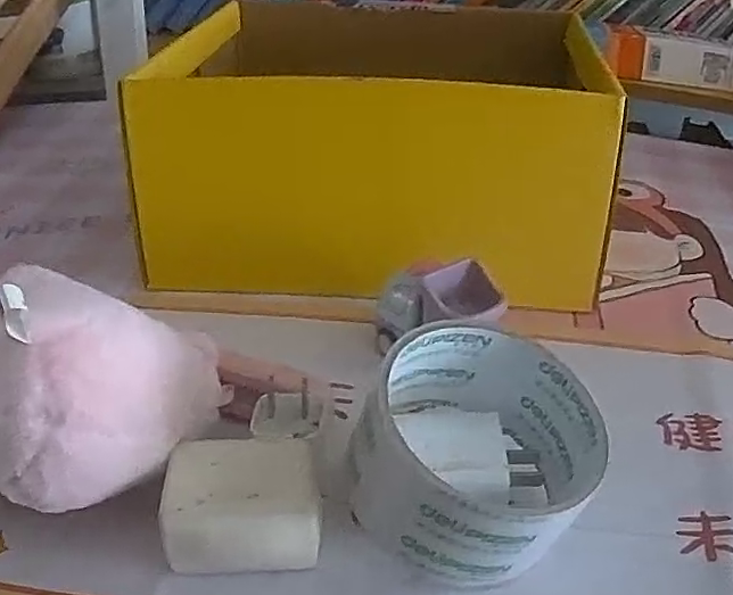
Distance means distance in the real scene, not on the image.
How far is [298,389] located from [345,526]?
0.195ft

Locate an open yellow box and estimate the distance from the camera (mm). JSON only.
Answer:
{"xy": [375, 197], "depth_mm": 404}

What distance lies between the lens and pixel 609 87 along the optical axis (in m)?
0.40

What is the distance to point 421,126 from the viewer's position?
1.257 ft

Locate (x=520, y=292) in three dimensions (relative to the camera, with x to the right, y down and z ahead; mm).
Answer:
(77, -3, 422)

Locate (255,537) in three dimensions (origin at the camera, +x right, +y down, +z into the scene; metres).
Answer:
(-0.037, 0.078, 0.270)

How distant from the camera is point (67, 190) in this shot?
1.888ft

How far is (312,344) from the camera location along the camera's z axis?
401 millimetres

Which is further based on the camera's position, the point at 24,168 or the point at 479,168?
the point at 24,168

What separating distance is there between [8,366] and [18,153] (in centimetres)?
45.6

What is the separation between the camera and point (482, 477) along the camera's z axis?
0.28 m

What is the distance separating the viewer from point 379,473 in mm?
260

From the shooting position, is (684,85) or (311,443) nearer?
(311,443)

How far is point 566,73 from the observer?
559mm

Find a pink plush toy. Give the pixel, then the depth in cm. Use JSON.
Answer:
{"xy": [79, 413], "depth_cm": 25.5}

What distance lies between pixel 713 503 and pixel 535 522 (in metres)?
0.10

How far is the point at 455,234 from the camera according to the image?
0.41m

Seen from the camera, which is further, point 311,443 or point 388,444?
point 311,443

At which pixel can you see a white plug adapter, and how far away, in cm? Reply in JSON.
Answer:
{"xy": [240, 504], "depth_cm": 27.0}

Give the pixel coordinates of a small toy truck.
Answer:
(437,299)

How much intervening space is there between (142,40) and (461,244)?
0.47m
